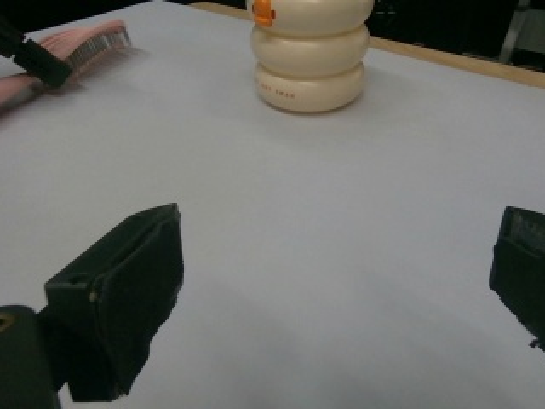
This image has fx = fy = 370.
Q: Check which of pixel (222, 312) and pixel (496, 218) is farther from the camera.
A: pixel (496, 218)
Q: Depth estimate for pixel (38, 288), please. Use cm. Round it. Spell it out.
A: twenty centimetres
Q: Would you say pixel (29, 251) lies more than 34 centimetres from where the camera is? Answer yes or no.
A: no
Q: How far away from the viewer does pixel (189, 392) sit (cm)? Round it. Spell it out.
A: sixteen centimetres
